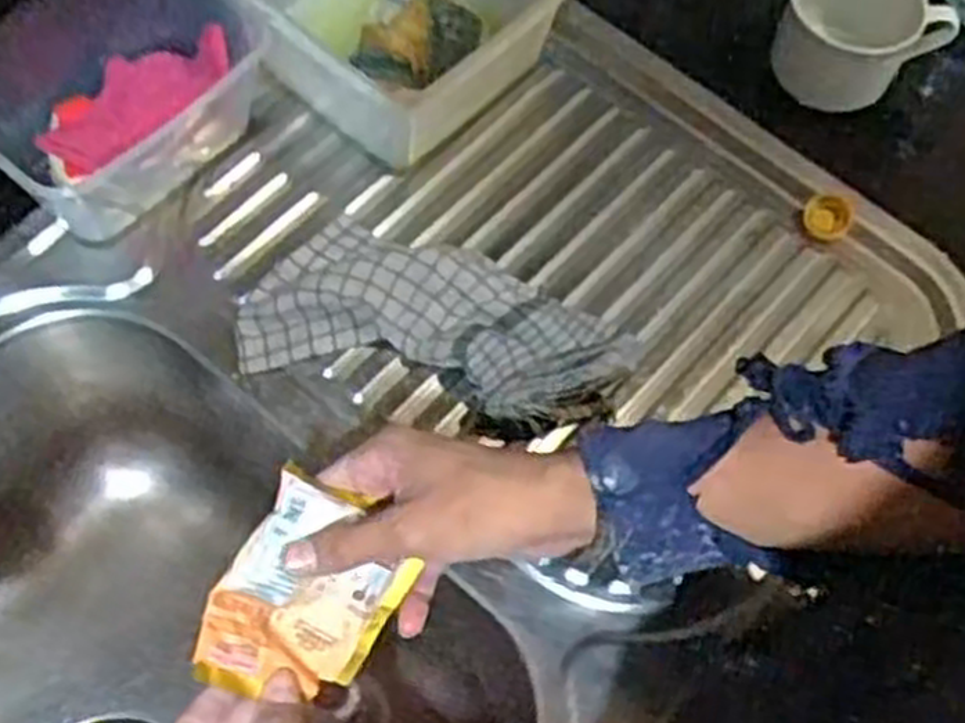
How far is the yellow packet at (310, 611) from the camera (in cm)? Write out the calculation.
Endpoints: (363, 499), (244, 697)
True span ≈ 11.3 cm
Span in pixels = √((363 − 244)² + (697 − 499)²) = 231 px
Focal length ≈ 1080 px
Depth = focal length × true span ÷ span in pixels = 1080 × 11.3 ÷ 231 = 52.8 cm
